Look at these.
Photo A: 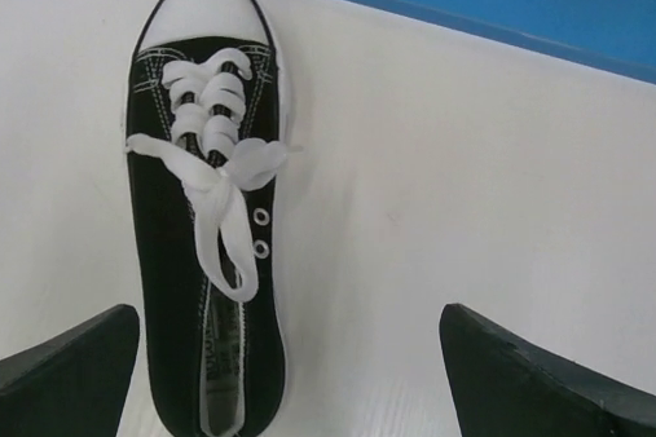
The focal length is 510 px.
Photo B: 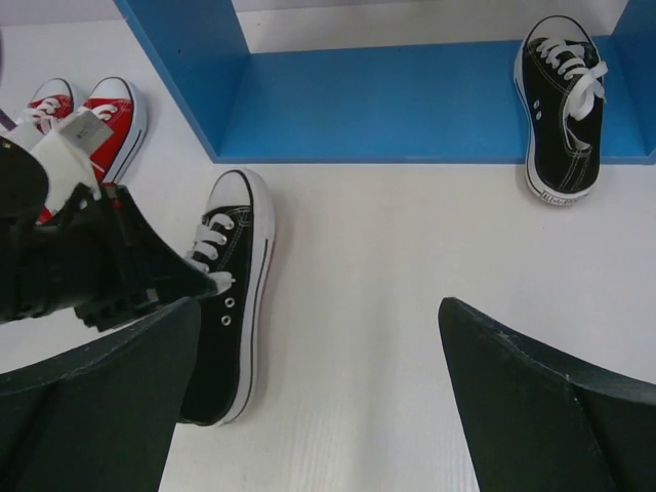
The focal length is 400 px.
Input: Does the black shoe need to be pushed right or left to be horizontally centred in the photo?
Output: left
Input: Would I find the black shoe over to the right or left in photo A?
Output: left
